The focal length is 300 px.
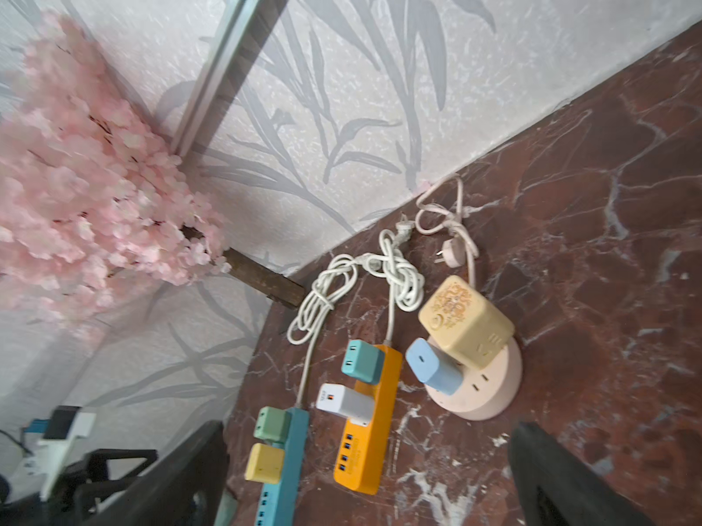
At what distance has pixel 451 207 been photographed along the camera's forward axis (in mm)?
479

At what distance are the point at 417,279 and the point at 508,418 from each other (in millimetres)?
187

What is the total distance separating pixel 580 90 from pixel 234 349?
3.084ft

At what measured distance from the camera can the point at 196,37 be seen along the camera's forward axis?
483mm

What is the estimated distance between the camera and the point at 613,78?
1.148 feet

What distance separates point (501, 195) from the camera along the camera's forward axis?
40.7 cm

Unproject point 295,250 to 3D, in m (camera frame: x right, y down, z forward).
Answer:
(-0.159, -0.035, 0.883)

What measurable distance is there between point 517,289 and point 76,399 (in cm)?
87.0

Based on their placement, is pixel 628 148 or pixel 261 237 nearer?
pixel 628 148

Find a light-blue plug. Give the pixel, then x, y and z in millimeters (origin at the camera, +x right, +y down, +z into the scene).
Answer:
[433, 367], at (78, 92, 275)

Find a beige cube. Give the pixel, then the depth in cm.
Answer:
(466,328), 25.0 cm

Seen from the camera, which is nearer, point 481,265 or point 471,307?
point 471,307

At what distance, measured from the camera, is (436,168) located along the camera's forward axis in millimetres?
561

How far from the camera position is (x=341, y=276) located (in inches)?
26.08

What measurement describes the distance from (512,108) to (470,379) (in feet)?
1.296

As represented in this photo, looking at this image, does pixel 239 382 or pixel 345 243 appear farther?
pixel 239 382

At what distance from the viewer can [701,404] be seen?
18.1 cm

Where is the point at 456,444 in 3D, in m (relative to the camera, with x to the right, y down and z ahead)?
(0.108, 0.172, 0.295)

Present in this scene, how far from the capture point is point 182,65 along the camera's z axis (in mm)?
522
